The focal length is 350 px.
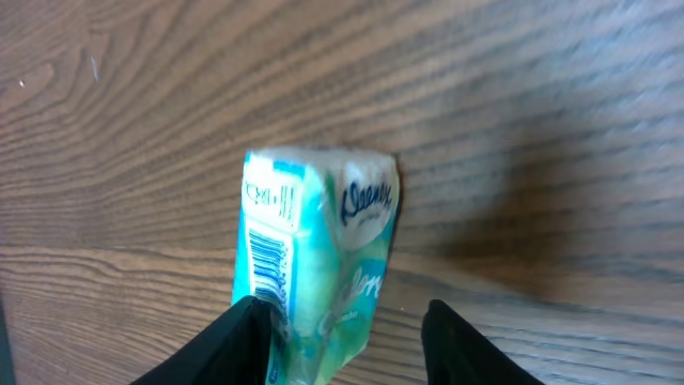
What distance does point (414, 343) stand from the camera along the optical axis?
0.412 feet

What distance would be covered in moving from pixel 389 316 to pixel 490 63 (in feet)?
0.30

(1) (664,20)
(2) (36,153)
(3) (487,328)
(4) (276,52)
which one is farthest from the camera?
(2) (36,153)

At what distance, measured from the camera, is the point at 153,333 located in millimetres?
203

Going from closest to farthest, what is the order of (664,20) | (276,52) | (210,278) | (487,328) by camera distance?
(664,20) < (487,328) < (276,52) < (210,278)

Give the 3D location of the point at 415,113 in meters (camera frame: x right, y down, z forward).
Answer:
(0.024, -0.026, 0.115)

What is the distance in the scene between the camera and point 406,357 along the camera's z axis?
0.418 feet

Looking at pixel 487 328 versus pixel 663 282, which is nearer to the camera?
pixel 663 282

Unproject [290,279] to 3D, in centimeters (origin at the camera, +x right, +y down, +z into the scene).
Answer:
(-1.3, 2.1, 8.6)

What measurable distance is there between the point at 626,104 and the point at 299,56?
0.344ft

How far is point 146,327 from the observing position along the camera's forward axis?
0.20 meters

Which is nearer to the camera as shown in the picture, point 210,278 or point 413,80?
point 413,80

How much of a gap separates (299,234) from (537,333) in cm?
8.1

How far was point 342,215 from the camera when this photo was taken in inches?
3.50

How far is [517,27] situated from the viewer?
0.323 feet

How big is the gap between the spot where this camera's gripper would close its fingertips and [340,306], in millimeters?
6

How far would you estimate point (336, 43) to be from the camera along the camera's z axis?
4.95 inches

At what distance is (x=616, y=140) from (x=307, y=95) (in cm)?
9.9

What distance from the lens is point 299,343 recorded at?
0.09m

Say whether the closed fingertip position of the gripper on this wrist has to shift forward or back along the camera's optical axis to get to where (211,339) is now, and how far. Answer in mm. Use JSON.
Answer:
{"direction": "back", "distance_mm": 27}

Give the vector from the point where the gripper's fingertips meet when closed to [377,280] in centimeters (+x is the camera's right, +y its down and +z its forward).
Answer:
(1.3, -0.2, 2.9)

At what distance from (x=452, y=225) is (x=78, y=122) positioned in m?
0.23

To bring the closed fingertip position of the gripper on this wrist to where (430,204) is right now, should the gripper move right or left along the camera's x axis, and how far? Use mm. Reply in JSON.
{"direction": "right", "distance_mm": 30}

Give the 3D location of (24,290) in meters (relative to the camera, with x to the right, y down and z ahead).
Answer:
(-0.263, 0.080, 0.283)

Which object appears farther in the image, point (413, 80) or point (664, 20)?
point (413, 80)

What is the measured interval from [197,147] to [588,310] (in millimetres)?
166

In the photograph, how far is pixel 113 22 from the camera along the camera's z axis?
7.32 inches
